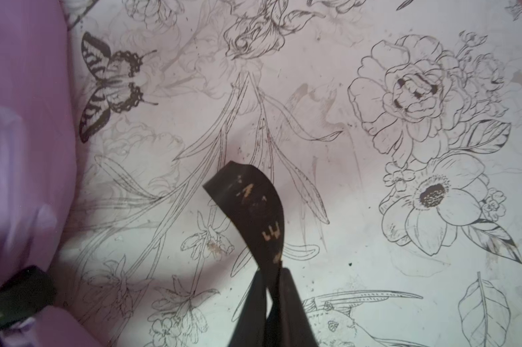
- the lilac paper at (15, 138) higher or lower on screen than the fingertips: higher
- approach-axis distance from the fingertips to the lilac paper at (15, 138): 0.065 m
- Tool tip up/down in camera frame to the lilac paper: up
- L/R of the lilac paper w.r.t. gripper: left
